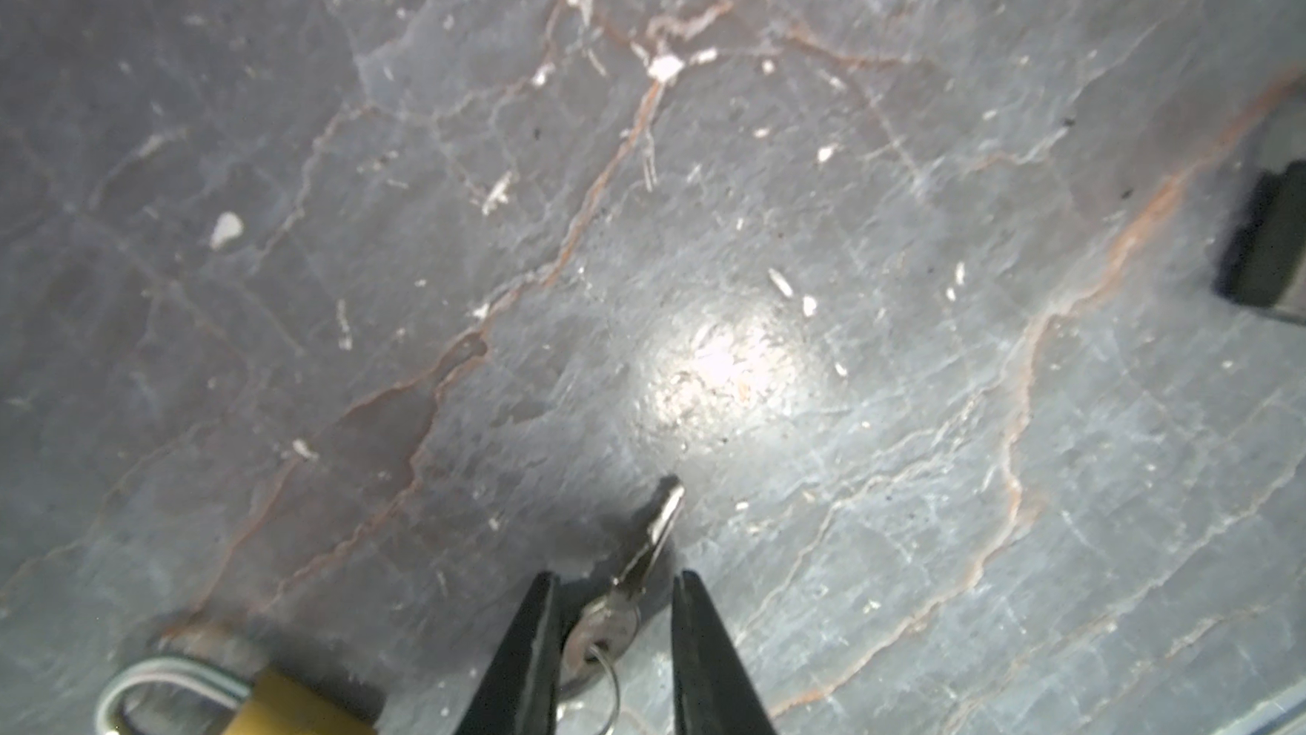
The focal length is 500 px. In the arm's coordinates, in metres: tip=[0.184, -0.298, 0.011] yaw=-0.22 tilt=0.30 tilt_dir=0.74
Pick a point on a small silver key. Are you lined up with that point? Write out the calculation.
Small silver key: at (656, 523)
Going straight down, the gripper lands at: (604, 593)
Error right in the image ≈ 0.011 m
Error up in the image ≈ 0.013 m
Image right, in the arm's axes = (cos(yaw), sin(yaw)) = (cos(-0.22), sin(-0.22)) = (0.976, -0.218)
Image up, in the arm's axes = (-sin(yaw), cos(yaw)) = (0.218, 0.976)
Move = error right × image right + error up × image up = 0.011 × (0.976, -0.218) + 0.013 × (0.218, 0.976) = (0.014, 0.010) m
New position = tip + move = (0.184, -0.298) + (0.014, 0.010) = (0.198, -0.288) m
Length of the move = √(0.014² + 0.010²) = 0.017 m
Lined up (within 0.02 m)? 0.017 < 0.02, so yes
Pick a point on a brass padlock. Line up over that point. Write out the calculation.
Brass padlock: at (278, 727)
Going straight down, the gripper lands at: (604, 593)
Error right in the image ≈ -0.057 m
Error up in the image ≈ -0.010 m
Image right, in the arm's axes = (cos(yaw), sin(yaw)) = (cos(-0.22), sin(-0.22)) = (0.976, -0.218)
Image up, in the arm's axes = (-sin(yaw), cos(yaw)) = (0.218, 0.976)
Move = error right × image right + error up × image up = -0.057 × (0.976, -0.218) + (-0.010) × (0.218, 0.976) = (-0.058, 0.003) m
New position = tip + move = (0.184, -0.298) + (-0.058, 0.003) = (0.126, -0.295) m
Length of the move = √((-0.058)² + 0.003²) = 0.058 m
Lined up before the move (within 0.02 m)? 0.058 ≥ 0.02, so no
